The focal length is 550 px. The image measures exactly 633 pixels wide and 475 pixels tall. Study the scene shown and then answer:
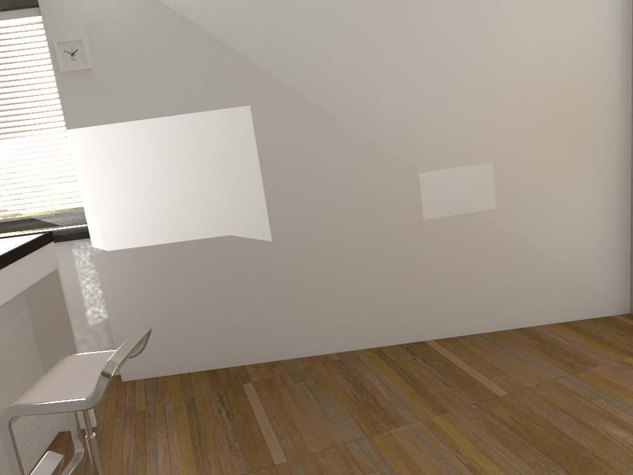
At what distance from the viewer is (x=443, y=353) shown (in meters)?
3.44

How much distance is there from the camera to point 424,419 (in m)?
2.76

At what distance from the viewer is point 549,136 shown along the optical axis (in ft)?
11.1

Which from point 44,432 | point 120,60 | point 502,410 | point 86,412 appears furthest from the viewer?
point 120,60

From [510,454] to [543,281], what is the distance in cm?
150

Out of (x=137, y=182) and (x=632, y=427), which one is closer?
(x=632, y=427)

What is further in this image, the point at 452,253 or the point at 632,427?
the point at 452,253

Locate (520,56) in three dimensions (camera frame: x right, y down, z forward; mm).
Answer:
(1219, -1082, 3280)

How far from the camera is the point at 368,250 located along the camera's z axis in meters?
3.50

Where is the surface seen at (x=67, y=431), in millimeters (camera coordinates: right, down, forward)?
(-1402, 1090, 3082)

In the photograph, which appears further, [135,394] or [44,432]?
[135,394]

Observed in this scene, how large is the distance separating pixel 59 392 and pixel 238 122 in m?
1.90

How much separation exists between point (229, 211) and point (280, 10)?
121 cm

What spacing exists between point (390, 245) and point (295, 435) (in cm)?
133

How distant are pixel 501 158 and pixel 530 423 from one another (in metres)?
1.59

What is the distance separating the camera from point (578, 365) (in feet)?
10.2

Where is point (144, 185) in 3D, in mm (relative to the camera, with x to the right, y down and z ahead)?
(-1046, -315, 3342)

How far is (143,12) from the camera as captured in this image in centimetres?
313

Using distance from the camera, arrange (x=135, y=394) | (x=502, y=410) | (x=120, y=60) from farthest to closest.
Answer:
(x=135, y=394), (x=120, y=60), (x=502, y=410)

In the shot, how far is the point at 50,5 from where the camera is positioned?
309 cm

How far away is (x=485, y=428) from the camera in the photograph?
2.63 m

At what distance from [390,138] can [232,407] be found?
1838 mm

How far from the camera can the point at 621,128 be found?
341cm
